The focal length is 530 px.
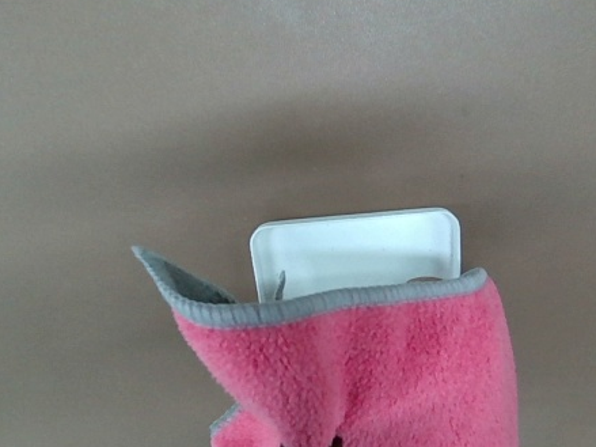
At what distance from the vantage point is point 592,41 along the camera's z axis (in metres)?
0.23

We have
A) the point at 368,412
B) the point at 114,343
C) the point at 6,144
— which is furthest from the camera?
the point at 114,343

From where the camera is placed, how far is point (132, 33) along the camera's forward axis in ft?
0.82

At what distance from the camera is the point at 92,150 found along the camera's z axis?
26.5cm

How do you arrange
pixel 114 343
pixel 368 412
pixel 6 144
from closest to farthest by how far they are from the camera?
1. pixel 368 412
2. pixel 6 144
3. pixel 114 343

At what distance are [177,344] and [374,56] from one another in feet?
0.60

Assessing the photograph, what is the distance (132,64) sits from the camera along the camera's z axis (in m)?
0.25

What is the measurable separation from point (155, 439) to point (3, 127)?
189 millimetres

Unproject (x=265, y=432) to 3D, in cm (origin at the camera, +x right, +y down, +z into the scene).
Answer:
(-1.0, 6.6, 16.3)

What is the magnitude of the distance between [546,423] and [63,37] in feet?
1.07

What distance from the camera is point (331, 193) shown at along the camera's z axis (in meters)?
0.26

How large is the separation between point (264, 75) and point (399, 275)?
118 millimetres

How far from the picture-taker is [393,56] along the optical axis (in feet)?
0.80

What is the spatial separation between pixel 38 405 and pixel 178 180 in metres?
0.16

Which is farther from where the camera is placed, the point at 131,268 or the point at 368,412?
the point at 131,268

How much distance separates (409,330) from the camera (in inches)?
6.05

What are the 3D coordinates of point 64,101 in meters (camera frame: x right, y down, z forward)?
(-0.108, -0.056, 0.260)

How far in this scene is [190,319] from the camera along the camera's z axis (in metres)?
0.14

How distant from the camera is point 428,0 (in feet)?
0.77

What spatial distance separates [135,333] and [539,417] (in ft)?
0.79

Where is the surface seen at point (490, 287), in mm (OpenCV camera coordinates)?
(70, 23, 184)

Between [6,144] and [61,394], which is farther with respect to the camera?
[61,394]

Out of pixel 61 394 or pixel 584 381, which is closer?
pixel 584 381
